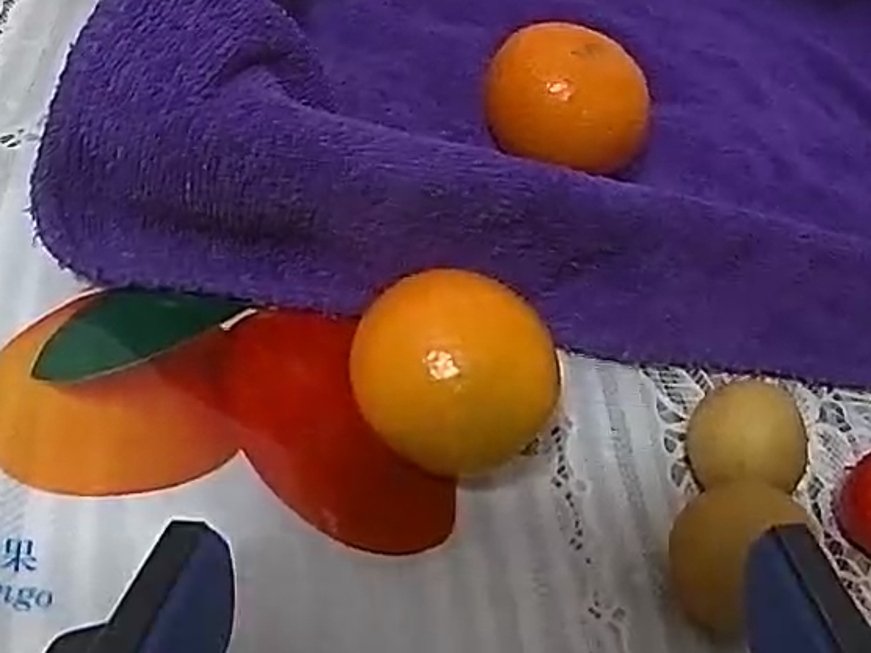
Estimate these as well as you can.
The answer for where the orange at pixel (448,354) is vertically in the image relative to the purple towel at pixel (267,107) is down.
Carrying the purple towel at pixel (267,107) to the orange at pixel (448,354) means a horizontal move to the right in the frame.
